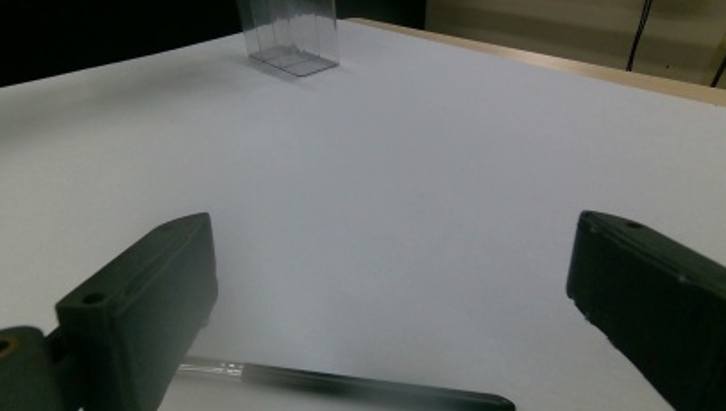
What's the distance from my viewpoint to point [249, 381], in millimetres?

156 mm.

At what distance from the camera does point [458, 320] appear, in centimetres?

17.3 cm.

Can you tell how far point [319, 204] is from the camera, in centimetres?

24.7 cm.

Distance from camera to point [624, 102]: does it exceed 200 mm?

Yes.

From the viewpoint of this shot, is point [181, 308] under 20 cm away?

Yes.

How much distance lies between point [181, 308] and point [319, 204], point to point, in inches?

6.9 in.

